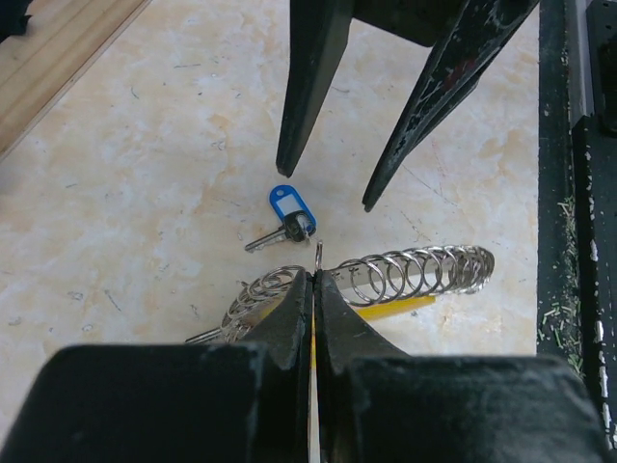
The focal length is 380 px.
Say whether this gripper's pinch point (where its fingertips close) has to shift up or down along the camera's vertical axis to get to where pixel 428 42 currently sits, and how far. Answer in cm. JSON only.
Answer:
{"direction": "up", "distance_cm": 9.1}

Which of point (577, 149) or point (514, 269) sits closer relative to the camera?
point (514, 269)

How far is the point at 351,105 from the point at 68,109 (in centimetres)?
24.6

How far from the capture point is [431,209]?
29.6 centimetres

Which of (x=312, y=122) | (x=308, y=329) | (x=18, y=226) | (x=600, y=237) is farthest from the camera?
(x=600, y=237)

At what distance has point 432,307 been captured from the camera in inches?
10.29

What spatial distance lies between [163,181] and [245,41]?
0.175 meters

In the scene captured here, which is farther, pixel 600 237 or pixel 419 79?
pixel 600 237

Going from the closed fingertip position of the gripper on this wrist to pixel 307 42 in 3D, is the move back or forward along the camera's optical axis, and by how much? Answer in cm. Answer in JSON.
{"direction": "back", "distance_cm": 3.0}

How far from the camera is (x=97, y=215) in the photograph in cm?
27.8

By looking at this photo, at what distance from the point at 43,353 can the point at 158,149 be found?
6.60 inches

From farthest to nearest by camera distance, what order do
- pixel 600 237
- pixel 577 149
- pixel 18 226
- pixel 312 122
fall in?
pixel 577 149
pixel 600 237
pixel 18 226
pixel 312 122

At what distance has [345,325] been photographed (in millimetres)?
91

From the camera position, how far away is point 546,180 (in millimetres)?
334

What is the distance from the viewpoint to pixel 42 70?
301 millimetres

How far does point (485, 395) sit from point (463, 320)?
0.249m

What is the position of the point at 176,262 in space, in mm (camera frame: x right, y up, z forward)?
(-96, -22, 265)

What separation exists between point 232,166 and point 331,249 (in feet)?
0.346

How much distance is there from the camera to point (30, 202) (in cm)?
28.0

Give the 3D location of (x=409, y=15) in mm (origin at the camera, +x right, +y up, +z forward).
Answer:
(36, 82, 141)

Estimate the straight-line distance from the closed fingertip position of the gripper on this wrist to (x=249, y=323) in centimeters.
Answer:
5.1

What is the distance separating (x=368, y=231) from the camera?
0.285 meters

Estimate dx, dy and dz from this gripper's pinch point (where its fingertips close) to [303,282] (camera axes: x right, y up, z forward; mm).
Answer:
(-4, 2, -20)

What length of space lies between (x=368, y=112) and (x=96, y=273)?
254mm

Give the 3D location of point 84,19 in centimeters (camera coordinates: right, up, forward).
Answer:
(-19.8, 18.4, 32.2)

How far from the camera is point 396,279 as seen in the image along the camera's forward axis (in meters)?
0.157

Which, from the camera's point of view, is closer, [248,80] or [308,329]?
[308,329]
